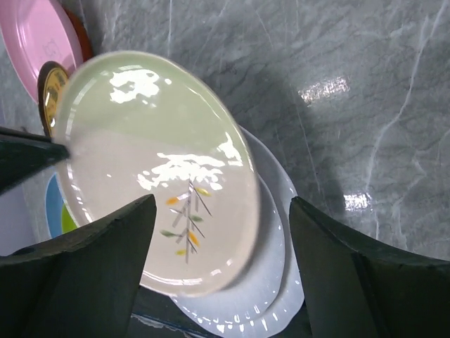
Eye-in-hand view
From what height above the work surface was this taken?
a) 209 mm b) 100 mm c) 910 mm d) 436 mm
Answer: a
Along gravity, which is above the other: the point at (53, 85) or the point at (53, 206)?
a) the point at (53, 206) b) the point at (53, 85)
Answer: a
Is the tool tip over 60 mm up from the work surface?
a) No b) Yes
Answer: b
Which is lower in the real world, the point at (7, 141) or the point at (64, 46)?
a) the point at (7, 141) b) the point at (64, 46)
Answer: b
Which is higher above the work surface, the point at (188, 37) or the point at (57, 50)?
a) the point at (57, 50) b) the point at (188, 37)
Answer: a
